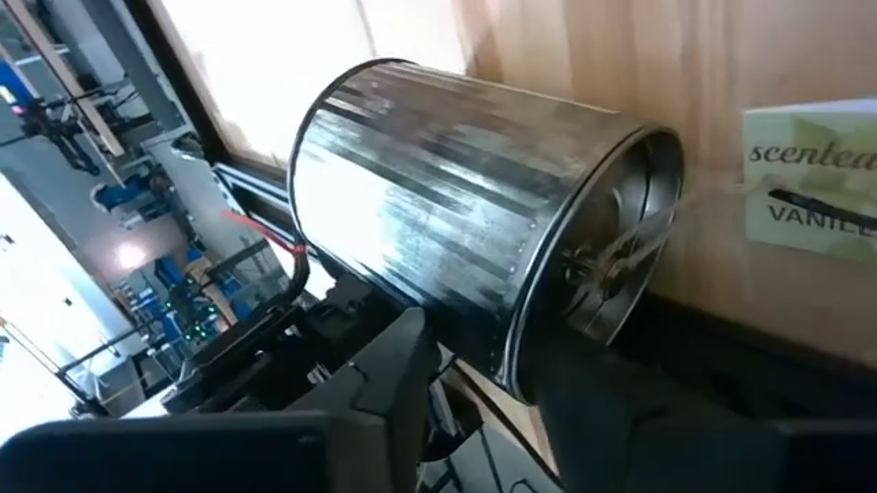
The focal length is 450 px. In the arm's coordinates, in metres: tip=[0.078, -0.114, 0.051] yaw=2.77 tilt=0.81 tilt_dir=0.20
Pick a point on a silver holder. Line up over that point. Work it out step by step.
Silver holder: at (466, 226)
Spot straight below the gripper: (616, 192)
Gap right in the image ≈ -0.004 m
Gap up in the image ≈ 0.032 m (measured parallel to the ground, though from here the point appears below the landing spot)
Image right, in the arm's axes = (cos(yaw), sin(yaw)) = (cos(2.77), sin(2.77)) = (-0.932, 0.363)
Image up, in the arm's axes = (-sin(yaw), cos(yaw)) = (-0.363, -0.932)
Move = gap right · image right + gap up · image up = -0.004 · (-0.932, 0.363) + 0.032 · (-0.363, -0.932) = (-0.008, -0.031) m
Goal = tip + move = (0.078, -0.114) + (-0.008, -0.031) = (0.070, -0.145) m
Distance to move = √((-0.008)² + (-0.031)²) = 0.032 m
Lined up before moving (within 0.02 m)? 0.032 ≥ 0.02, so no
